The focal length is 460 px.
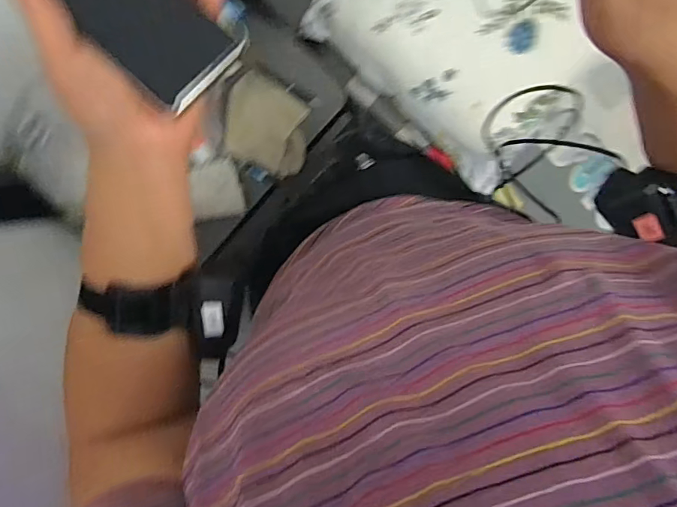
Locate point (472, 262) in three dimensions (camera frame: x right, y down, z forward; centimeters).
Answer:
(7.8, 0.5, 26.7)

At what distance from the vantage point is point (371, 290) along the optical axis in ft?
0.904

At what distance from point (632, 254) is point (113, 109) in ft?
1.018

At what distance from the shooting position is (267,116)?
782mm

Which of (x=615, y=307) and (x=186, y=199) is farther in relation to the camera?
(x=186, y=199)

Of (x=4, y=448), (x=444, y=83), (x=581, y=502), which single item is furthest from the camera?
(x=444, y=83)

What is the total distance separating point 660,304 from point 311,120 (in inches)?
26.33

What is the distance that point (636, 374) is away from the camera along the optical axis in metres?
0.189

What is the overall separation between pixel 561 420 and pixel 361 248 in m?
0.189

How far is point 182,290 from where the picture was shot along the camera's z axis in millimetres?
321

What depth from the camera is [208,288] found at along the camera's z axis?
0.308 meters

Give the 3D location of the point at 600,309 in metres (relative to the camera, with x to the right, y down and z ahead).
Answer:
(0.124, 0.026, 0.216)

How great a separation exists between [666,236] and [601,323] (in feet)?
0.448

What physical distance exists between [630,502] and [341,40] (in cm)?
77.6

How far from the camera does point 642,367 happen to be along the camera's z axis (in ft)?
0.629

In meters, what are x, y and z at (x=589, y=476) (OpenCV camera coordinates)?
(0.091, 0.081, 0.166)

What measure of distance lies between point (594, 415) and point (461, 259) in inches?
4.50

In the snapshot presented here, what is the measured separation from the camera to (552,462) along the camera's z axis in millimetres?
173

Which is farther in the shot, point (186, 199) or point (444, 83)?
point (444, 83)

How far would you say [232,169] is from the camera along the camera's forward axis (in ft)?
2.724

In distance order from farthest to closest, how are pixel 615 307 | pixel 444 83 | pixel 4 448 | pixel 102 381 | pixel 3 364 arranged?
pixel 444 83 → pixel 3 364 → pixel 4 448 → pixel 102 381 → pixel 615 307

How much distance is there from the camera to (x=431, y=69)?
2.452 feet

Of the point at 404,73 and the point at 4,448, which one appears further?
the point at 404,73
